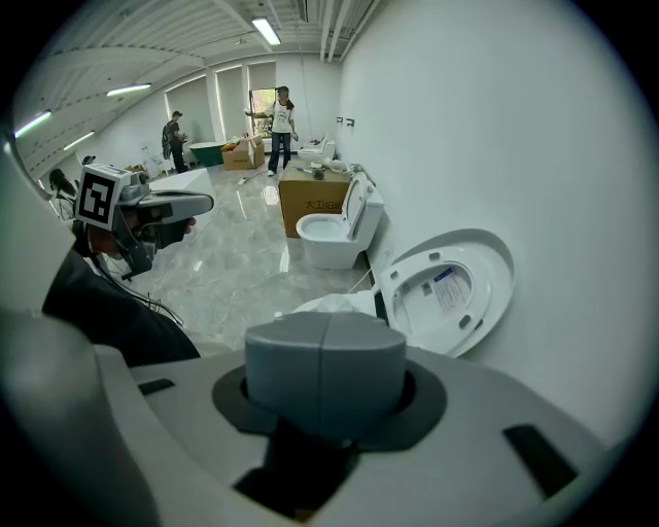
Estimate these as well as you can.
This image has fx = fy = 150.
With the surface at (291,134) set to zero depth, the surface at (302,120) sits at 0.65m.
The actual distance between the lid near (453,289) and the surface at (209,200) is close to 0.65m.
Measured point to point, the surface at (322,247) and the surface at (254,267) are 0.68m apart.
The actual distance between the surface at (330,164) and the surface at (315,156) is close to 1.81m.
Comparing the surface at (209,200) and the lid near (453,289), the more distant object is the lid near (453,289).
